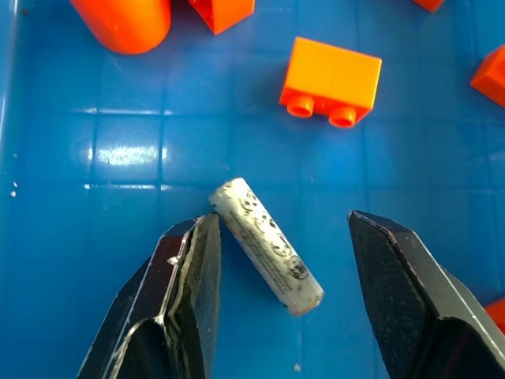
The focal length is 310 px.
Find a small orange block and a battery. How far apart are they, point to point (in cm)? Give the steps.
Small orange block: pixel (332, 80), depth ≈ 10.5 cm
Battery: pixel (251, 224), depth ≈ 10.0 cm
Gap in the image plane ≈ 5.5 cm
Depth gap = 10.5 − 10.0 = 0.5 cm
Straight-line distance = √(gap in the image plane² + depth gap²) = √(5.5² + 0.5²) = 5.5 cm
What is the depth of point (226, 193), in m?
0.101
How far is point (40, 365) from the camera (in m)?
0.098
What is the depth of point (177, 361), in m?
0.061
